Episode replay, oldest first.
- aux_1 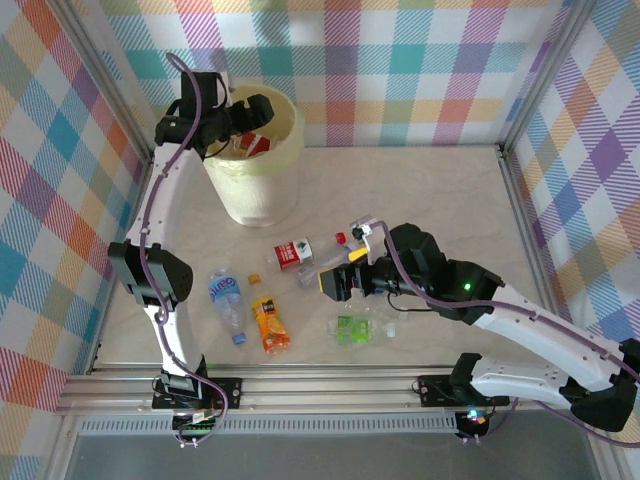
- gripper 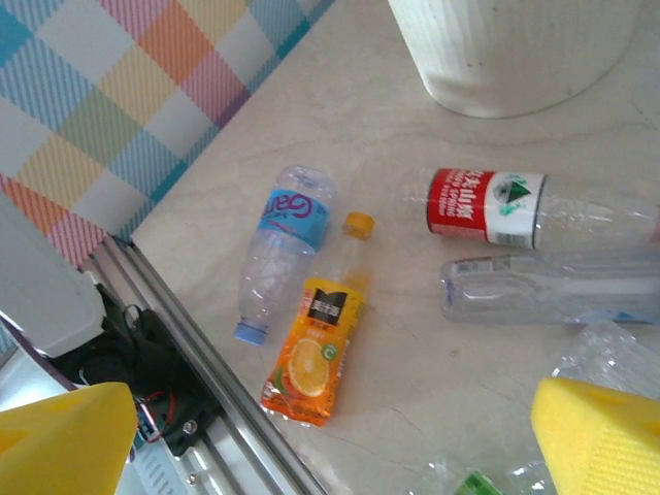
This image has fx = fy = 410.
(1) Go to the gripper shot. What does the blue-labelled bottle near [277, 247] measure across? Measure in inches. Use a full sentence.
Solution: Edge to edge, the blue-labelled bottle near [277, 247] spans 2.7 inches.
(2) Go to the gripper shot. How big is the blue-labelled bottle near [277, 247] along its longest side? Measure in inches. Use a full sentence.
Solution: Physically, the blue-labelled bottle near [277, 247] is about 8.0 inches in length.
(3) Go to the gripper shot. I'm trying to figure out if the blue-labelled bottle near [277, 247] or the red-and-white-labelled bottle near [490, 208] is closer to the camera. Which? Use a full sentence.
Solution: From the camera's viewpoint, the closer of the blue-labelled bottle near [277, 247] and the red-and-white-labelled bottle near [490, 208] is the red-and-white-labelled bottle.
